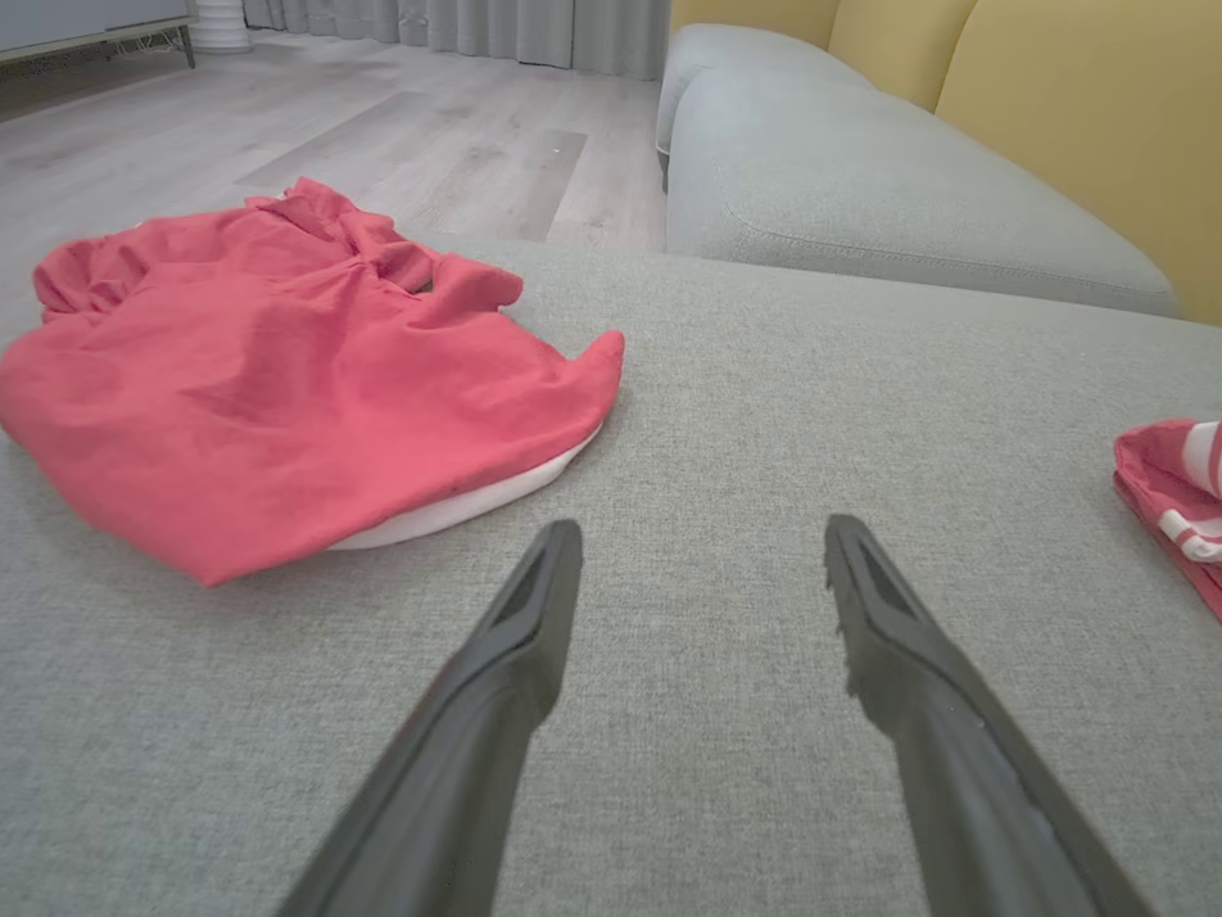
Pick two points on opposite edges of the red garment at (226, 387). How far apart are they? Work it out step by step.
True span: about 18.5 cm
Opposite edges: (27, 449), (518, 297)
Span in pixels = sqrt((518 - 27)^2 + (449 - 297)^2) = 514 px
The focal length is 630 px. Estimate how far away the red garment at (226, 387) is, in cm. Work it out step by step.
Depth = focal length * true span / span in pixels = 630 * 18.5 / 514 = 22.7 cm
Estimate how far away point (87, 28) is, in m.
1.783
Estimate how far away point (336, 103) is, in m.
2.108
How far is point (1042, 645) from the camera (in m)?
0.207
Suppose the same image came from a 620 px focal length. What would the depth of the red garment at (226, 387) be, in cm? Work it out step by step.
Depth = focal length * true span / span in pixels = 620 * 18.5 / 514 = 22.3 cm
